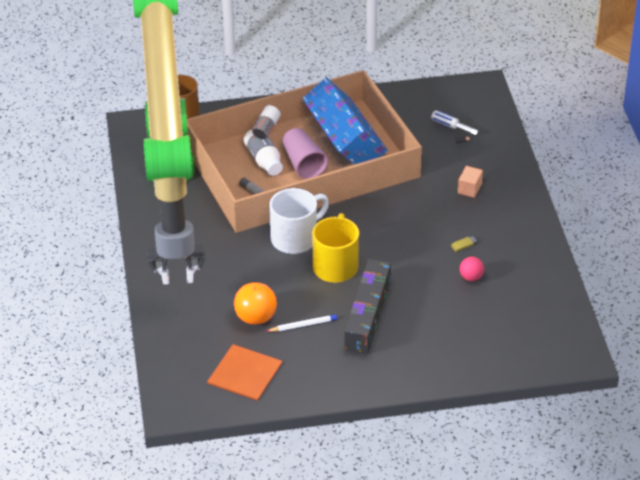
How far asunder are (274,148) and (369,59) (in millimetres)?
1442

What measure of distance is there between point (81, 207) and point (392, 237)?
131.0cm

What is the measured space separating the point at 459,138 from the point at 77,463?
1081mm

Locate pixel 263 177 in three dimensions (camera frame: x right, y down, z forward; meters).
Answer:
(-0.108, -0.120, 3.493)

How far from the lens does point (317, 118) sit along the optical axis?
3507 mm

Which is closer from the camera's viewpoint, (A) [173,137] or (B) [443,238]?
(A) [173,137]

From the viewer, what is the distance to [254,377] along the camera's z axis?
10.218 ft

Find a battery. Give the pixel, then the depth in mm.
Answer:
(266, 122), 3488 mm

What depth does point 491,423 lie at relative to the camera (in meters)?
3.94

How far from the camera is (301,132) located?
137.90 inches

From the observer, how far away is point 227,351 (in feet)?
10.38

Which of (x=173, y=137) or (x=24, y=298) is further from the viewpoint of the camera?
(x=24, y=298)

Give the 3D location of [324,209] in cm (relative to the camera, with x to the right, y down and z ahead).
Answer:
(0.8, -5.6, 337.7)

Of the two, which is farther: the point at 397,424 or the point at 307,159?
the point at 397,424

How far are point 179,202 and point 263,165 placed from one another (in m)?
0.45

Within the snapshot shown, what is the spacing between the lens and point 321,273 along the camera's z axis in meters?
3.28

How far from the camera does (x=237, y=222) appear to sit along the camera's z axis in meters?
3.37

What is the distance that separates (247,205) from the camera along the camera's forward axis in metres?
3.35
